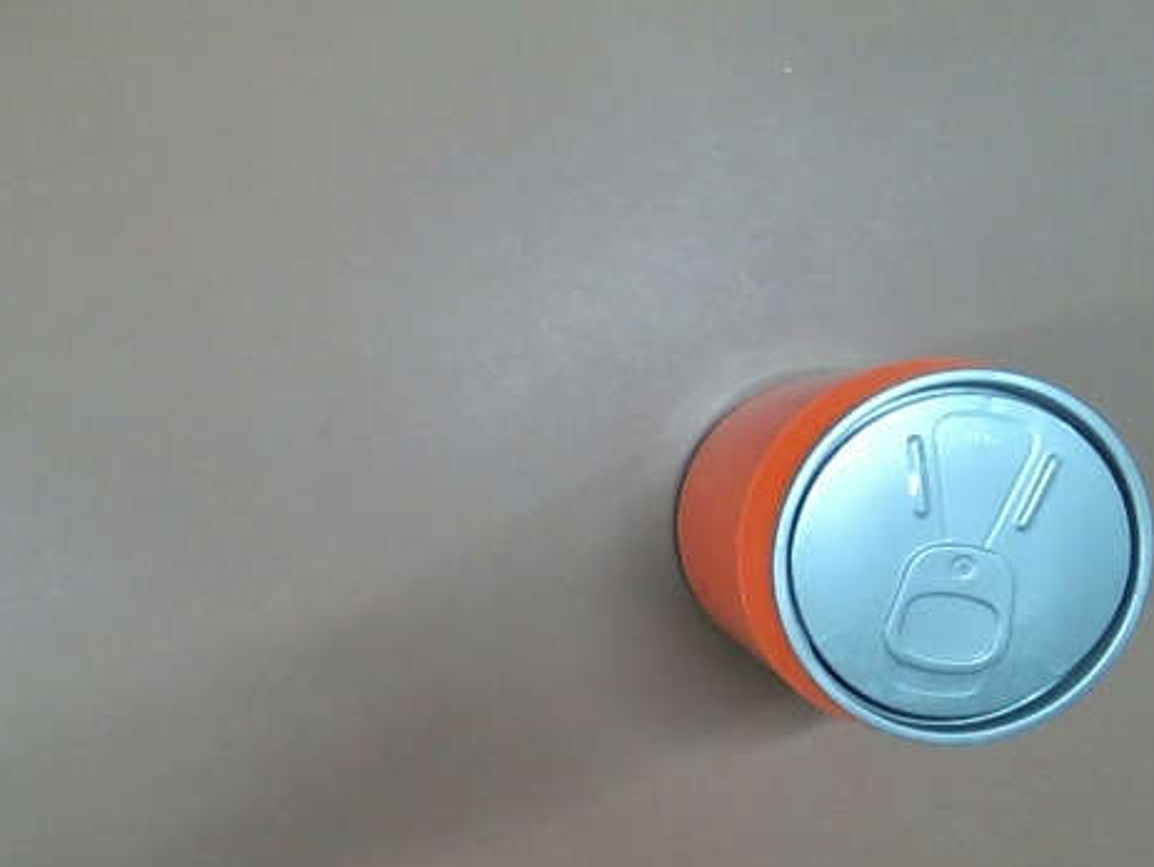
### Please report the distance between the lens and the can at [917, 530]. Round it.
17 in

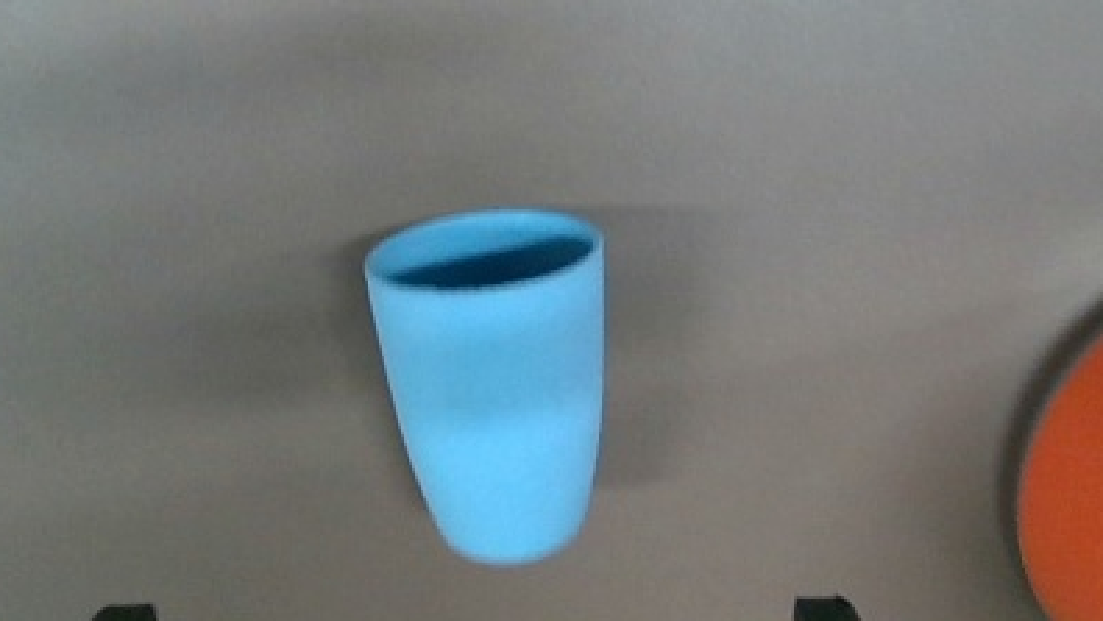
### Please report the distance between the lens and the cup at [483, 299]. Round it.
13 in

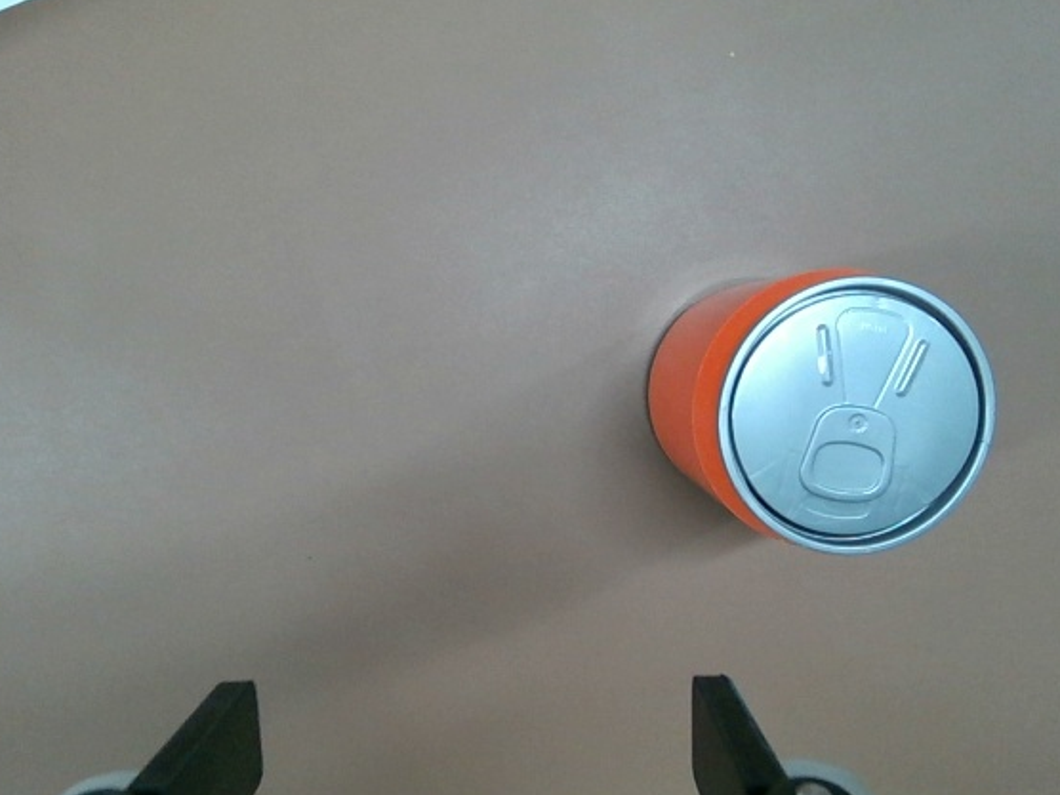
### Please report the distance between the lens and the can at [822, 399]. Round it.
17 in

